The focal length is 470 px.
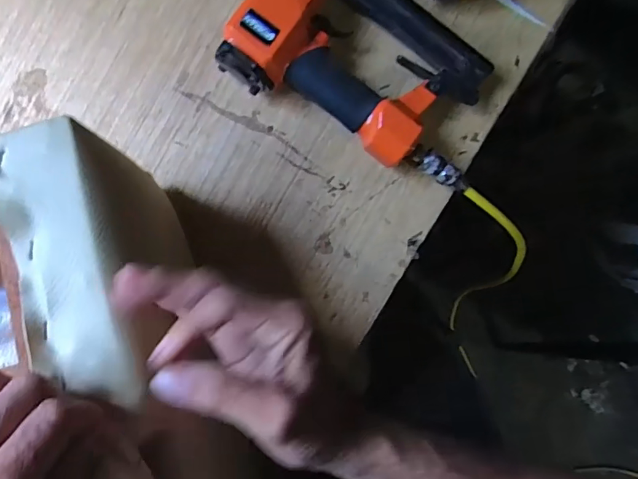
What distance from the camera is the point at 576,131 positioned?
1290 millimetres

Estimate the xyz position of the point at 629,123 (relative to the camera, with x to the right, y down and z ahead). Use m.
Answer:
(0.785, -0.296, 1.272)

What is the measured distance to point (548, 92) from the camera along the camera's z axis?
117.3 centimetres

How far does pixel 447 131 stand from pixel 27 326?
39.5 centimetres

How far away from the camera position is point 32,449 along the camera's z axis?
19.9 centimetres

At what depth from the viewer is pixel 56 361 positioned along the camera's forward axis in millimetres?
259

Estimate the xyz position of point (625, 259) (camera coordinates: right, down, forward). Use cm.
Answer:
(57.6, 3.6, 94.5)

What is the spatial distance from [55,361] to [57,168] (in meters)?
0.117

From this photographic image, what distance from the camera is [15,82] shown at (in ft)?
1.446

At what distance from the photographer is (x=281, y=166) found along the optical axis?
465mm

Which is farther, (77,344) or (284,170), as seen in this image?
(284,170)

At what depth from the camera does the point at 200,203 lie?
1.503 ft

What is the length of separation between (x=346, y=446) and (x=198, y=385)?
97 mm

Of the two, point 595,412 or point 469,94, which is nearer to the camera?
point 469,94

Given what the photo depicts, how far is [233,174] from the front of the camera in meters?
0.462

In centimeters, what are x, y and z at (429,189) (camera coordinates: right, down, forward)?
(10.8, -5.0, 47.6)

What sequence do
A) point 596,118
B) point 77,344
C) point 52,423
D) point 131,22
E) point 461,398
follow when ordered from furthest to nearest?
point 596,118 → point 461,398 → point 131,22 → point 77,344 → point 52,423

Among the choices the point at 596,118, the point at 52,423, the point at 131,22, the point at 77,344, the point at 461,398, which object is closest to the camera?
the point at 52,423

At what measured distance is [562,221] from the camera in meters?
1.342

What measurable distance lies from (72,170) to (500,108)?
390 mm

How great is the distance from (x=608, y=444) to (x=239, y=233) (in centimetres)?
134.8

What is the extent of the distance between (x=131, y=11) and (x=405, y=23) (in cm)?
26.5

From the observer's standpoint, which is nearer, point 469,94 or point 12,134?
point 12,134
